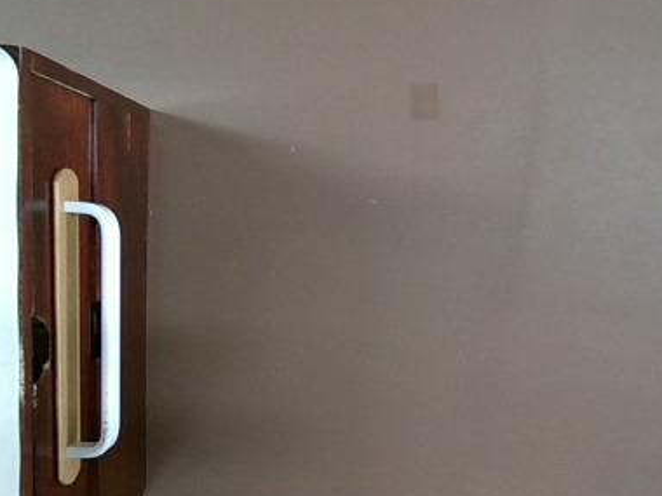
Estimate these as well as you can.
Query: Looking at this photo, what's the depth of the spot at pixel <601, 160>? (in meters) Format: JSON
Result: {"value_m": 0.565}
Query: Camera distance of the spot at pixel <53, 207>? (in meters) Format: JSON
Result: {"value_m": 0.433}
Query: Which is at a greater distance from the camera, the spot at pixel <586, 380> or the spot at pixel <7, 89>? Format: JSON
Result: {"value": "spot at pixel <586, 380>"}
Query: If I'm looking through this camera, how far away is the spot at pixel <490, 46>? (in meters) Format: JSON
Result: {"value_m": 0.569}
